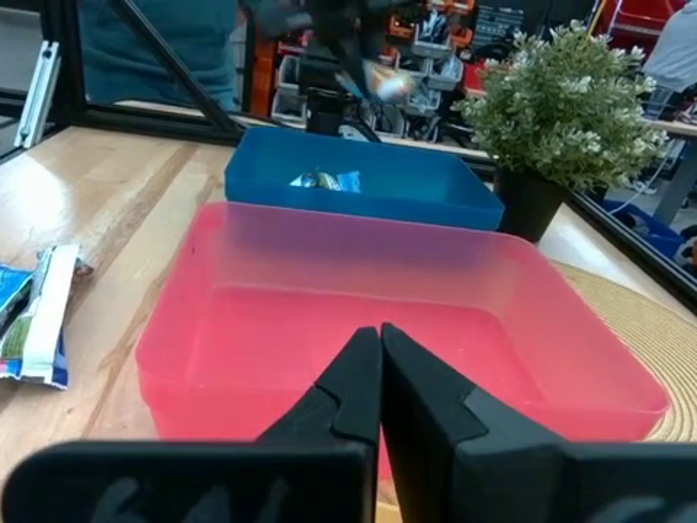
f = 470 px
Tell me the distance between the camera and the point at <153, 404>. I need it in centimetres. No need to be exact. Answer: About 20 centimeters
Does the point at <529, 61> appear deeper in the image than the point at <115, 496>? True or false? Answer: True
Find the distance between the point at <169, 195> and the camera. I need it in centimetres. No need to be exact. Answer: About 49 centimeters
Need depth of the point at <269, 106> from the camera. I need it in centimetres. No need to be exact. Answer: About 225 centimeters
